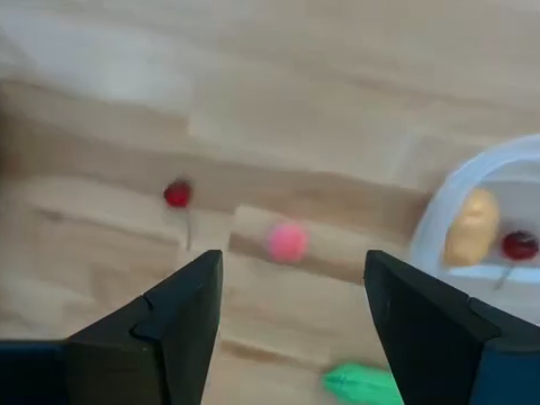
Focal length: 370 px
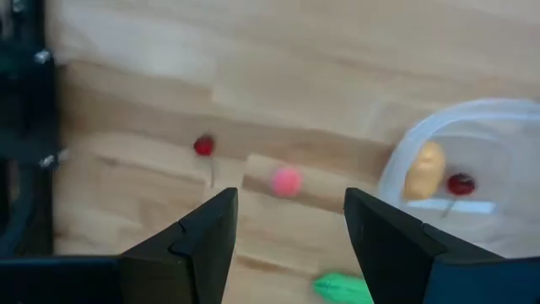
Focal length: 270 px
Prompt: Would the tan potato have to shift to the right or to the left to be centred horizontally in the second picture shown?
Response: Left

